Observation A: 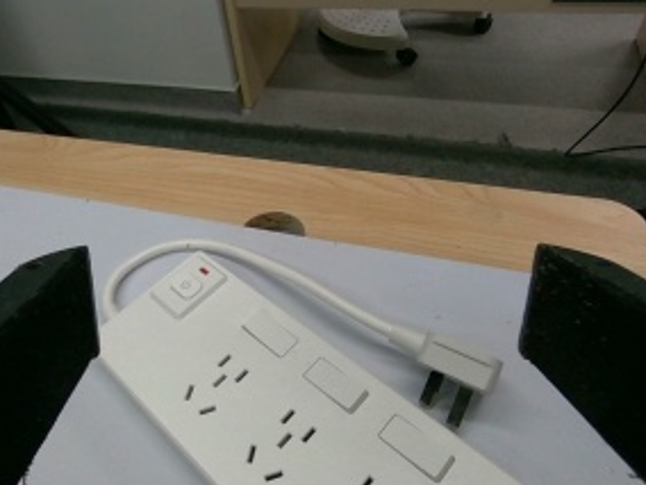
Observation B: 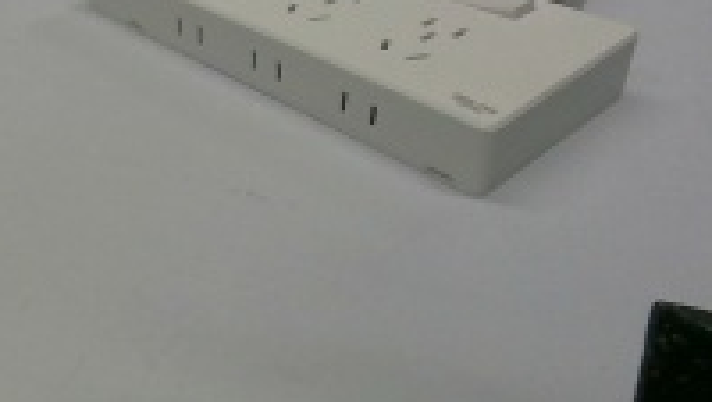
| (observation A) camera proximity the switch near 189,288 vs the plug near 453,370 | The plug |
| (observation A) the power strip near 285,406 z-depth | 9.1 in |
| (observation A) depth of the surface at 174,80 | 60.4 in |
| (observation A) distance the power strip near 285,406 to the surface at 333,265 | 4.4 in |
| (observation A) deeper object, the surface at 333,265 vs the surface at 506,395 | The surface at 333,265 |
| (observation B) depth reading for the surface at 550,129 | 10.5 in |
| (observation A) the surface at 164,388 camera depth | 9.4 in |
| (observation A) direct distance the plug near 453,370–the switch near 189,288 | 5.7 in |
